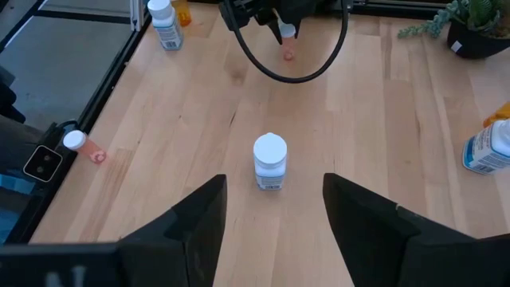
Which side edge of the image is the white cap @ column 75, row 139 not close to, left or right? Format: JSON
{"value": "right"}
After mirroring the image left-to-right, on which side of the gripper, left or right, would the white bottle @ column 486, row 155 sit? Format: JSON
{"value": "left"}
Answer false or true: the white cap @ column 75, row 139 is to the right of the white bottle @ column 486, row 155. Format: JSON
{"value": "false"}
